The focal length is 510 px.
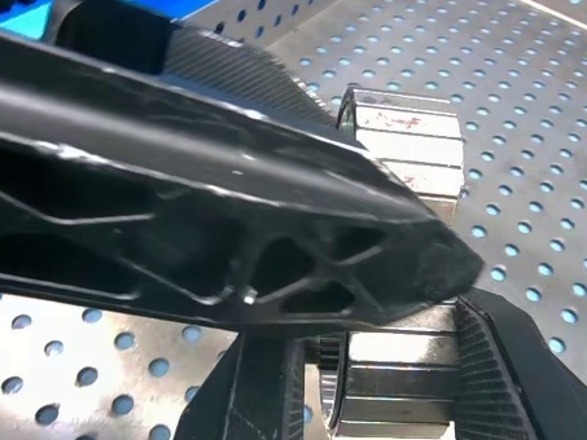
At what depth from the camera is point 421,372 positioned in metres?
0.081

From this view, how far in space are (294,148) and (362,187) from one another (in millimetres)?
10

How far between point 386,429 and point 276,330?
3.1 cm

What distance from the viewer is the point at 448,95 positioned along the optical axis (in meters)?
0.277

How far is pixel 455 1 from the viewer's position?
338mm

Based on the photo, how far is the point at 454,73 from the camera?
0.290 metres

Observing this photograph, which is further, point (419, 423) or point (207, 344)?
point (207, 344)

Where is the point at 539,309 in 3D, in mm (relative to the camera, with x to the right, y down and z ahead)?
(98, 36, 198)

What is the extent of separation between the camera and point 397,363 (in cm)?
8.1

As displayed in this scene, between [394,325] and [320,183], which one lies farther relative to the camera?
[394,325]

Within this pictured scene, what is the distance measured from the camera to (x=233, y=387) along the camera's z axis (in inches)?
2.62

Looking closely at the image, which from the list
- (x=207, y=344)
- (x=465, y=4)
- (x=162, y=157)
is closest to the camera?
(x=162, y=157)

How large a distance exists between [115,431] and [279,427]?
115 mm

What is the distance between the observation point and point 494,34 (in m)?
0.320

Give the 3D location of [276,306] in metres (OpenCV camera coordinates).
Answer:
(-0.002, 0.012, 0.070)

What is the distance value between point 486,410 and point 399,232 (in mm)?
29

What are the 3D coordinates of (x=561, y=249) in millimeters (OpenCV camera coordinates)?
(118, 13, 220)

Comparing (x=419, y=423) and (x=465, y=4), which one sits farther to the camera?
(x=465, y=4)

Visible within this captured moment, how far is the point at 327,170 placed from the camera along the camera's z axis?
2.55 inches

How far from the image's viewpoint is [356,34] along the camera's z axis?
0.302 metres

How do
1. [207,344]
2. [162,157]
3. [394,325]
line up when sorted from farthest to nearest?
1. [207,344]
2. [394,325]
3. [162,157]

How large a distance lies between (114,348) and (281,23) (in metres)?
0.195

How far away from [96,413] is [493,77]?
0.262 metres
